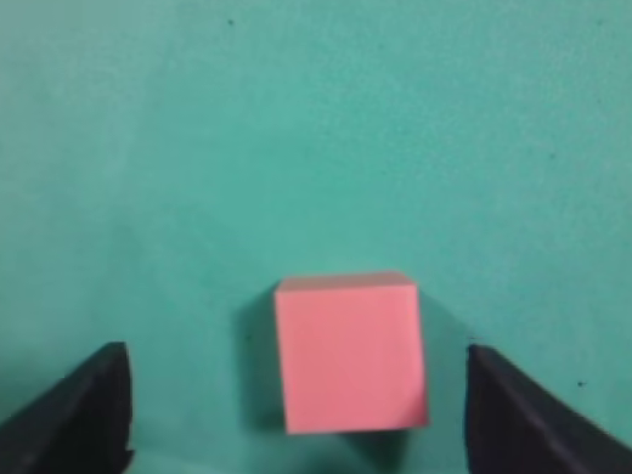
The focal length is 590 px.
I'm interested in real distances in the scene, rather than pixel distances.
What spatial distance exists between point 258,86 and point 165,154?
0.109 ft

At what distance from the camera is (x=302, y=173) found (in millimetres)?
171

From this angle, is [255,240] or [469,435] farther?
[255,240]

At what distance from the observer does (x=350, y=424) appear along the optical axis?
0.456 ft

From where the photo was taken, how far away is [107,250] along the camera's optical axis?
0.573 ft

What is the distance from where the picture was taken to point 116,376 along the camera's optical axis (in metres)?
0.106

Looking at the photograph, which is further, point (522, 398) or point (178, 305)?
point (178, 305)

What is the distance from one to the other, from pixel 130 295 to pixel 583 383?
0.132 metres

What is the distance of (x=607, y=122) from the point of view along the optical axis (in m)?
0.166

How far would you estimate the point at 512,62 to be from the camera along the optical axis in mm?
166

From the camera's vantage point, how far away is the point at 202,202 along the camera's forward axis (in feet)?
0.566

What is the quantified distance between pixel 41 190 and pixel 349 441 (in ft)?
0.380

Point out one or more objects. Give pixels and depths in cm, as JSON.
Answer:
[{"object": "block", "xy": [349, 353], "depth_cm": 14.0}]

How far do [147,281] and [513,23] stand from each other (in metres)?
0.127

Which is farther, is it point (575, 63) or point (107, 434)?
point (575, 63)

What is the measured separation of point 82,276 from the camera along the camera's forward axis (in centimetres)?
17.6

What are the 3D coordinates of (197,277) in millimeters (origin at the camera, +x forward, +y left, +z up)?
(174, 35, -12)

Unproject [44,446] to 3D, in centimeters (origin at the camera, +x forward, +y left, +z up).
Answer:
(8.0, 3.6, -2.8)
